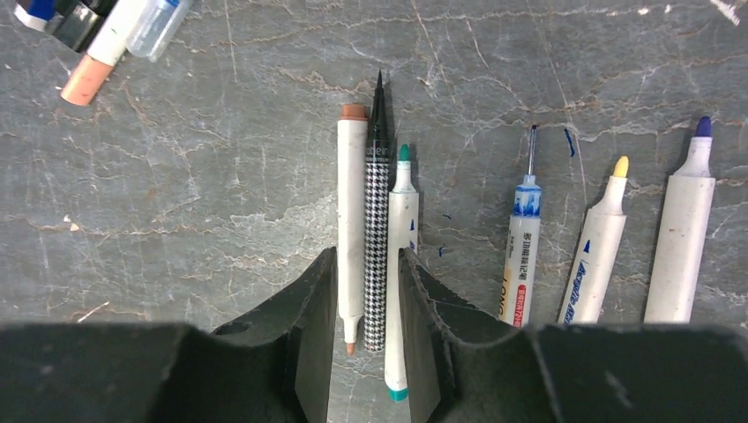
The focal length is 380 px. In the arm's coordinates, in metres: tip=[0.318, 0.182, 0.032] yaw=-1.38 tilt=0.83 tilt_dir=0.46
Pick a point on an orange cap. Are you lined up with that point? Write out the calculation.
Orange cap: pixel (92, 72)
Going straight down, the gripper lands at: (378, 248)
Gap right in the image ≈ -0.155 m
Gap up in the image ≈ 0.085 m
Image right, in the arm's axes = (cos(yaw), sin(yaw)) = (cos(-1.38), sin(-1.38)) = (0.190, -0.982)
Image up, in the arm's axes = (-sin(yaw), cos(yaw)) = (0.982, 0.190)
Move = gap right × image right + gap up × image up = -0.155 × (0.190, -0.982) + 0.085 × (0.982, 0.190) = (0.054, 0.168) m
Target = tip + move = (0.318, 0.182) + (0.054, 0.168) = (0.372, 0.350) m
Length of the move = √(0.054² + 0.168²) = 0.176 m
Lined up (within 0.02 m)? 0.176 ≥ 0.02, so no
